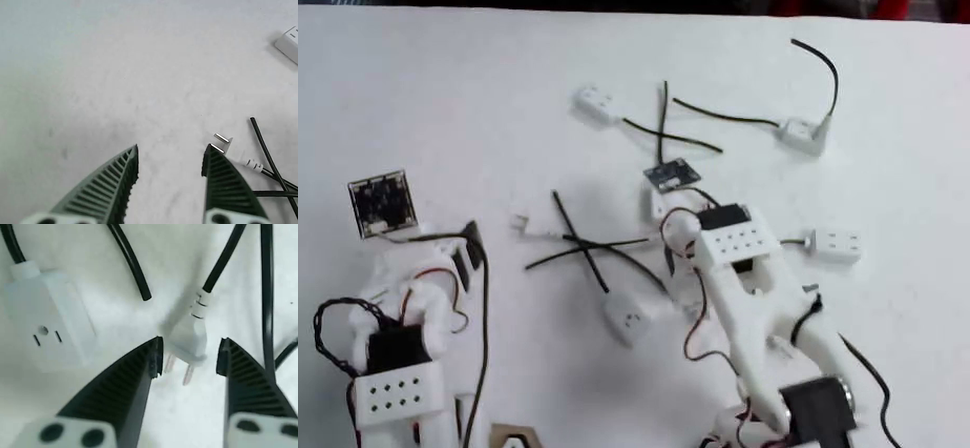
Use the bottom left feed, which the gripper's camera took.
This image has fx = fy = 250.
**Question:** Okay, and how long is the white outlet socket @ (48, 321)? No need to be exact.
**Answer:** 2 in

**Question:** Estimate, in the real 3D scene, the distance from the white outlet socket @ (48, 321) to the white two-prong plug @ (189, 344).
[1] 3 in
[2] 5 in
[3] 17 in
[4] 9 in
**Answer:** [1]

